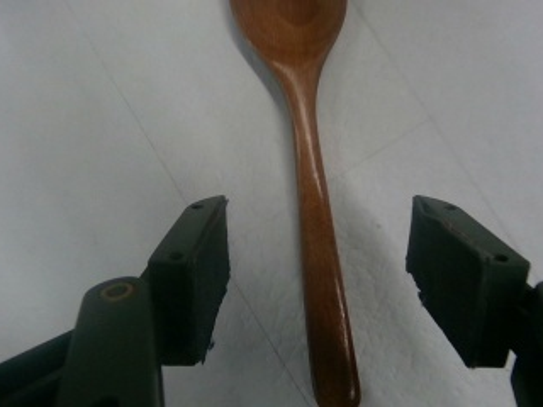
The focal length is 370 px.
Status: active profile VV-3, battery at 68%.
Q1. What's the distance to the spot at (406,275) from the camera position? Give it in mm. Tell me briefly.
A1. About 132 millimetres from the camera.

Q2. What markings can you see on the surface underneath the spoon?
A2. The pale surface has thin, faint lines running across it.

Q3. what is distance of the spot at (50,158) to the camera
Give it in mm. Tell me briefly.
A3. It's about 141 millimetres away.

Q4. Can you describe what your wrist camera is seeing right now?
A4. A wooden spoon lies on a pale surface with its bowl towards the top of the view. My two gripper fingers are open, one on either side of its handle.

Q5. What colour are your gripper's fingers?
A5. Black or very dark grey

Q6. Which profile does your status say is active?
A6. The active profile is VV-3.

